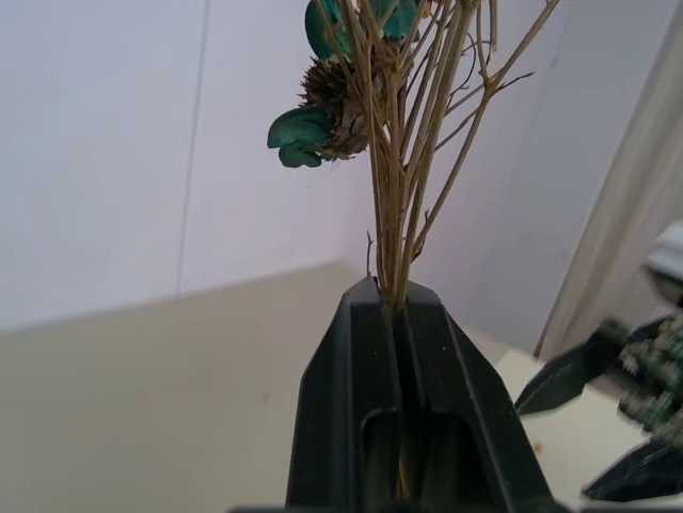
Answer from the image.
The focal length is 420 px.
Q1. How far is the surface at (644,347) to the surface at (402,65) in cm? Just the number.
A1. 21.6

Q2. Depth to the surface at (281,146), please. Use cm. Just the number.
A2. 11.1

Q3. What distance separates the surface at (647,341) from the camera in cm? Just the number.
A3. 21.9

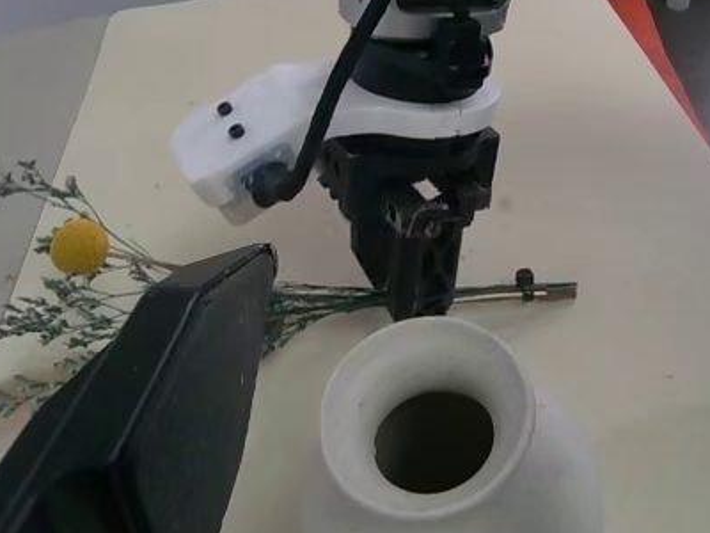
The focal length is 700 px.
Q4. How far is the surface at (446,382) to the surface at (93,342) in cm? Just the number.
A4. 25.6

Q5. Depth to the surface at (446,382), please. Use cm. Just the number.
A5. 16.7

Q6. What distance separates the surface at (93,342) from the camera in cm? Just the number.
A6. 37.2

